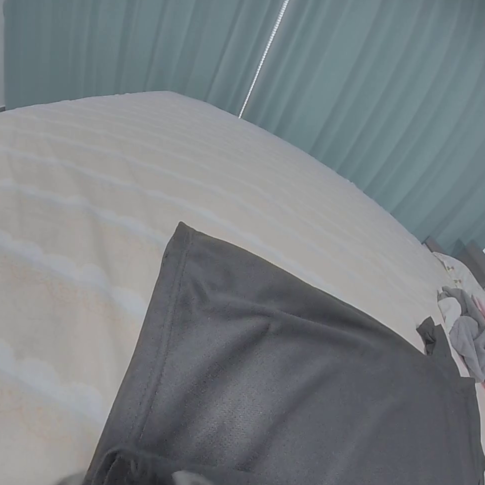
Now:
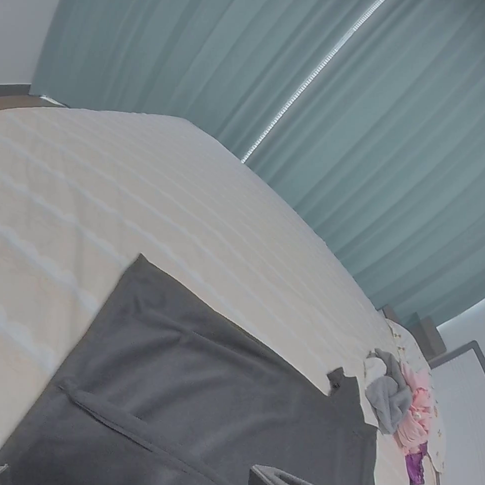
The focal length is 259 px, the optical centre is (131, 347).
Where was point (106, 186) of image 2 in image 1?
[111, 160]
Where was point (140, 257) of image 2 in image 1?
[182, 227]
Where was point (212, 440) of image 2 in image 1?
[343, 460]
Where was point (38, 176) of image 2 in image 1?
[25, 167]
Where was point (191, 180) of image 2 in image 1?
[202, 140]
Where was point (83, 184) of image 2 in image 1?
[82, 163]
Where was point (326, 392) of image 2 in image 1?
[424, 352]
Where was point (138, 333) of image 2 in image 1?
[213, 331]
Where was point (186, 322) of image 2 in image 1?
[268, 301]
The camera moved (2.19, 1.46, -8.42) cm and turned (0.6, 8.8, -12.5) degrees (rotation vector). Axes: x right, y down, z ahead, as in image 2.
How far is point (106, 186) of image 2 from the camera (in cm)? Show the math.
In image 1: (111, 160)
Lens distortion: too large to triangulate
Depth ≈ 36.9 cm
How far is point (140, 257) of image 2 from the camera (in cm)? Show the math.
In image 1: (182, 227)
Lens distortion: too large to triangulate
Depth ≈ 31.3 cm
